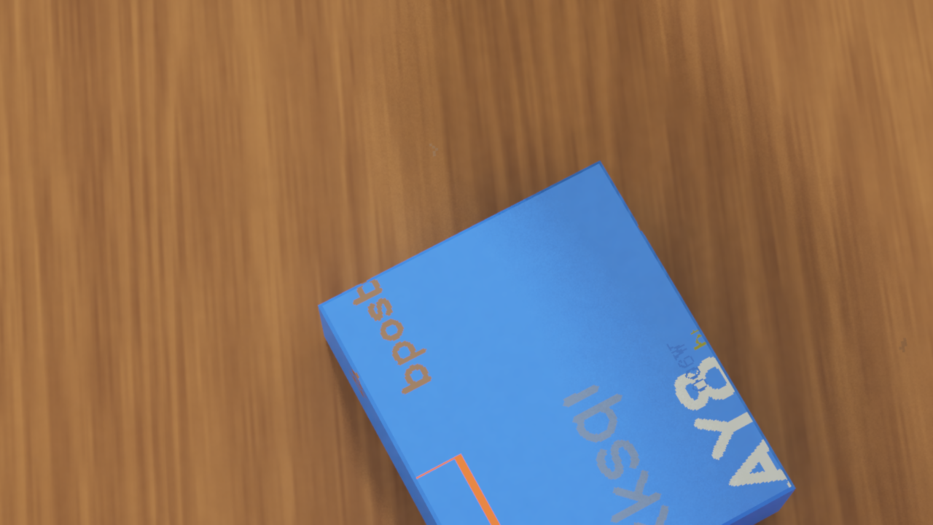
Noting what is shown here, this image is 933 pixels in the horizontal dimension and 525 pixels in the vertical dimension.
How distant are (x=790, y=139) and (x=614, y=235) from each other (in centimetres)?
6.4

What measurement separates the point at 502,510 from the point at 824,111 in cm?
13.6

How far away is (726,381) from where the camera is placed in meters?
0.49

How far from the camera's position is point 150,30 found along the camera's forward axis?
54.1 cm

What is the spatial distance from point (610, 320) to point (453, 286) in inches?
1.44

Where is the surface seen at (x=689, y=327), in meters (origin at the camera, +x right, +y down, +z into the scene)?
(0.051, 0.015, 0.490)

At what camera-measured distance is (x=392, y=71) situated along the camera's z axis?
53.9 centimetres

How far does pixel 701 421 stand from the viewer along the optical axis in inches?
19.05

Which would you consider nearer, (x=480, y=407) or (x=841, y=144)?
(x=480, y=407)

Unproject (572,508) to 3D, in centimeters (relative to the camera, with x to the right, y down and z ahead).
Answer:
(2.3, 5.4, 47.8)

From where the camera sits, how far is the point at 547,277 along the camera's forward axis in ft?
1.62

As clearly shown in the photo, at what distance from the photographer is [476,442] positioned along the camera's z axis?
0.48m

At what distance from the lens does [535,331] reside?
0.49 meters

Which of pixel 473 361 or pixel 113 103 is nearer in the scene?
pixel 473 361

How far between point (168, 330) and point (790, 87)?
16.4 centimetres

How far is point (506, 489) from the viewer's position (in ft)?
1.57
